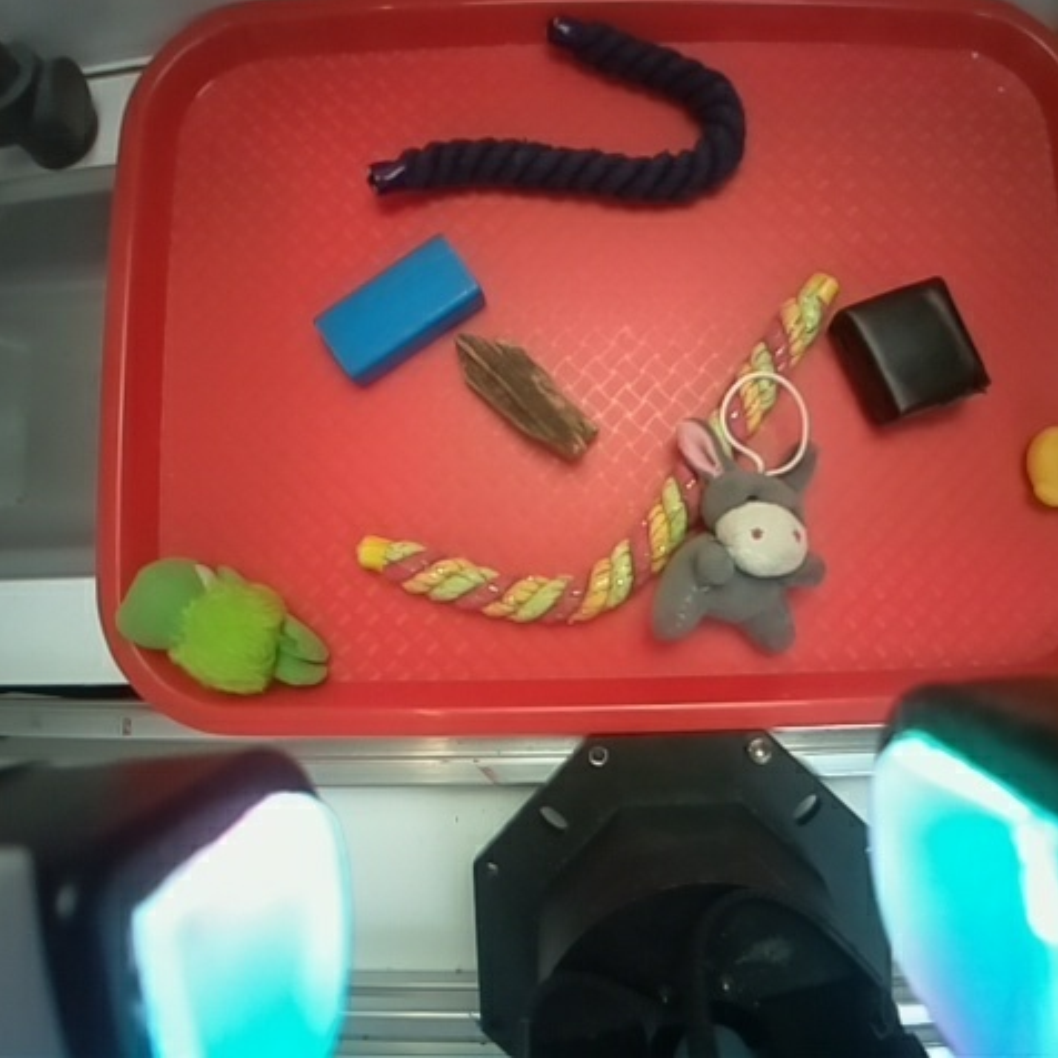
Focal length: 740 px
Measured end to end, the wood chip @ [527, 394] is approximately 6.6cm.
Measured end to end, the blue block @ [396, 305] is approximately 6.2cm.
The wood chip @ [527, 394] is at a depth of 27.7cm.
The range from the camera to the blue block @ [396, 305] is 27.9cm.
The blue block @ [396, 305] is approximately 3.1cm in width.
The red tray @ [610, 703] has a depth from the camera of 27.3cm.
